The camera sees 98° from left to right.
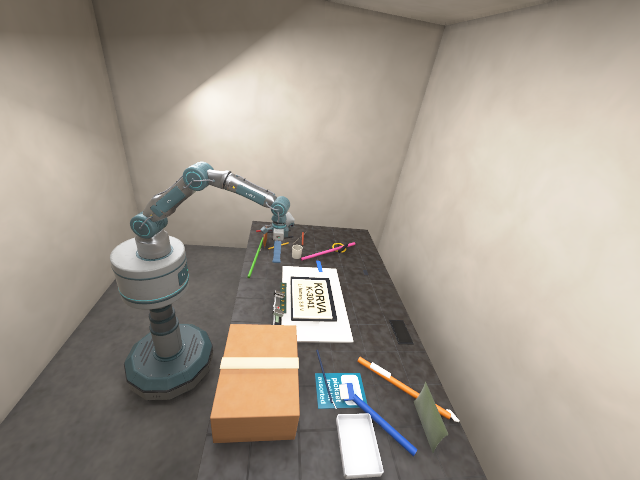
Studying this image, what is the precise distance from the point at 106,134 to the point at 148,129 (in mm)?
332

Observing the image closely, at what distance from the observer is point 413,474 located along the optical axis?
3.378 feet

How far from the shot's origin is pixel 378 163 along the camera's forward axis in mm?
2952

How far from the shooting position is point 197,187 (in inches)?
47.25

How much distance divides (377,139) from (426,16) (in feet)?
3.281

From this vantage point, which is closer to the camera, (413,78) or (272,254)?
(272,254)

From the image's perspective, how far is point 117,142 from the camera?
8.257 feet

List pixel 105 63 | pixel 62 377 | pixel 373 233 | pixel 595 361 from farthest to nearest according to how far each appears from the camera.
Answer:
pixel 373 233, pixel 105 63, pixel 62 377, pixel 595 361

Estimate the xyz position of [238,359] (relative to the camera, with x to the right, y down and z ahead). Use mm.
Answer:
(-325, 476, 1114)

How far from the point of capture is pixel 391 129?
277.8cm

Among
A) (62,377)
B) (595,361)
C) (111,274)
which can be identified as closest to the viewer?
(595,361)

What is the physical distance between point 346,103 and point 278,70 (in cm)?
66.4

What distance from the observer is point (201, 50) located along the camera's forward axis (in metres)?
2.290

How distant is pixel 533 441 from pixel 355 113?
2637 mm

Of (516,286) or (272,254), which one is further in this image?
(272,254)

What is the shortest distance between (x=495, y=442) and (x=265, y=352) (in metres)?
1.442

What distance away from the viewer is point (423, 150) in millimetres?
2585

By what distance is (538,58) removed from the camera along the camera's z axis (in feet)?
4.817

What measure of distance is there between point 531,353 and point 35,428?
8.917ft

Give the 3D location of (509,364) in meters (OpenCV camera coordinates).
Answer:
(1.026, 0.674, 1.515)

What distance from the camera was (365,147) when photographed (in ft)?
9.345

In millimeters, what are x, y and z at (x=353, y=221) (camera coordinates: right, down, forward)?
(395, -218, 3302)
